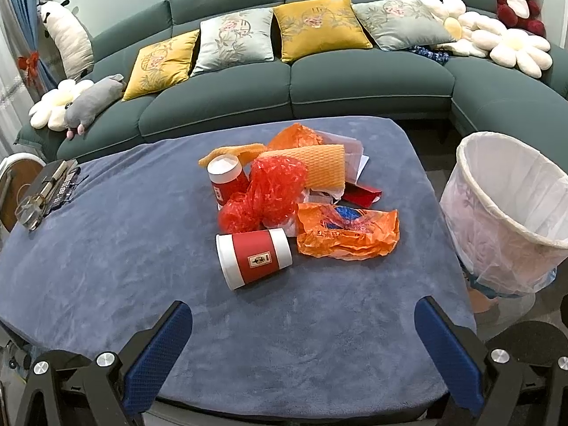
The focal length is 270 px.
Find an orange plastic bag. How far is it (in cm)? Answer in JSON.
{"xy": [347, 232], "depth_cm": 36.4}
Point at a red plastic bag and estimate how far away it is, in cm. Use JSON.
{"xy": [269, 194], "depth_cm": 35.4}
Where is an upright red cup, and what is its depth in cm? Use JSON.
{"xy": [225, 179], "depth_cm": 39.3}
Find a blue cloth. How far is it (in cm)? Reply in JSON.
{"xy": [123, 270], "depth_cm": 39.3}
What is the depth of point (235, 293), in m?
0.347
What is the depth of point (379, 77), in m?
0.935
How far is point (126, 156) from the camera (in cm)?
64.3
